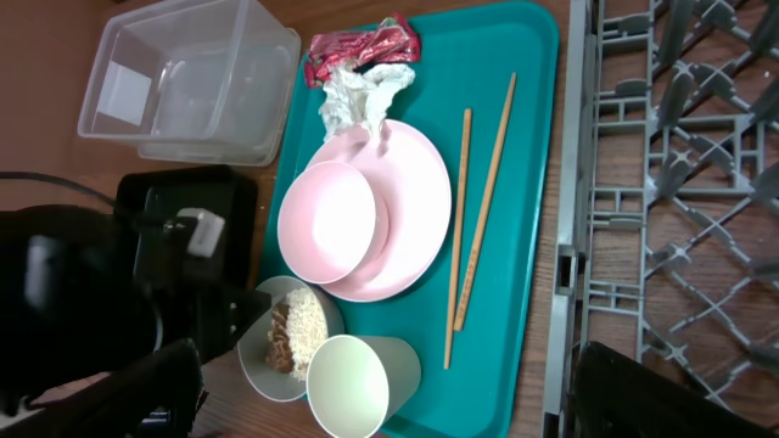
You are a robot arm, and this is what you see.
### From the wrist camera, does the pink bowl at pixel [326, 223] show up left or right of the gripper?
That's left.

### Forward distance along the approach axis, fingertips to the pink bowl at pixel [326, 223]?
Close to 31 centimeters.

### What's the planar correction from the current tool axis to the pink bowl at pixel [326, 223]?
Move 6 centimeters left and 11 centimeters down.

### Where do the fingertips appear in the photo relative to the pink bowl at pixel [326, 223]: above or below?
In the photo, the fingertips are below the pink bowl at pixel [326, 223].

